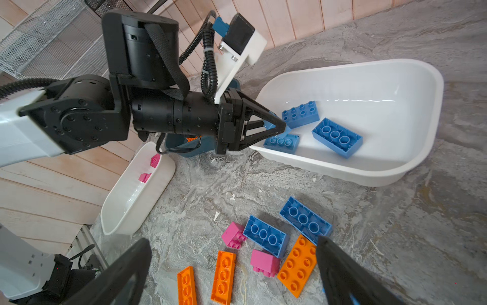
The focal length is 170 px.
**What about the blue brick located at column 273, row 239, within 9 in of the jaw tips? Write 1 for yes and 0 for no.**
1

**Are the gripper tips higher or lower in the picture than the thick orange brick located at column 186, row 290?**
higher

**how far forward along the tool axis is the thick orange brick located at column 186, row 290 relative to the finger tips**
roughly 100 mm

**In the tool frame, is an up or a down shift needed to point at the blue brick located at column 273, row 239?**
down

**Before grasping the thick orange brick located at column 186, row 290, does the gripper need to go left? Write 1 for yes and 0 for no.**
1

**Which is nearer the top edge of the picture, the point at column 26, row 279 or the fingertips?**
the fingertips

